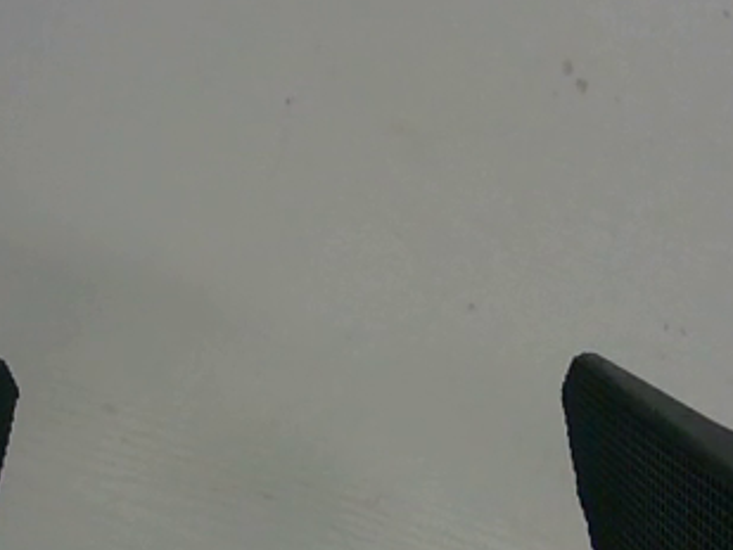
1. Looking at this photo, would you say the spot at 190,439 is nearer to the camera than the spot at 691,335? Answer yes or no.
Yes
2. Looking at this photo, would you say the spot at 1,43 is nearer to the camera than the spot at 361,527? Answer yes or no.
No
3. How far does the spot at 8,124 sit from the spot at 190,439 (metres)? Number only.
0.161
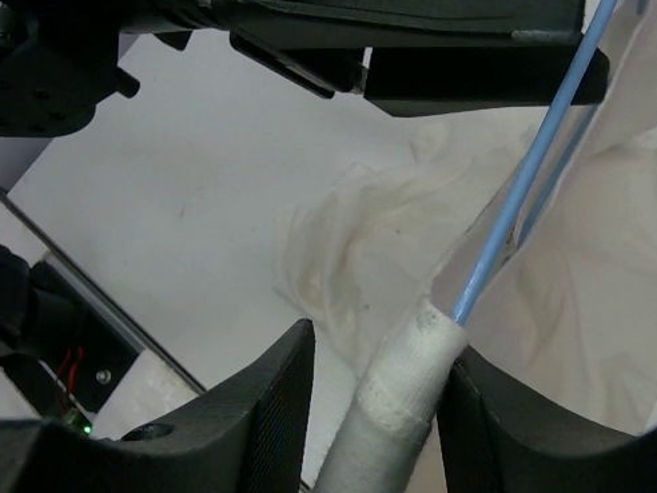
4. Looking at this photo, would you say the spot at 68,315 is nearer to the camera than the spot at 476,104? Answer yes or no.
No
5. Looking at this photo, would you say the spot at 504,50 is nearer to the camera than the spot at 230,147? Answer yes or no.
Yes
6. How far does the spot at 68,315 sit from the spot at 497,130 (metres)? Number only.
0.462
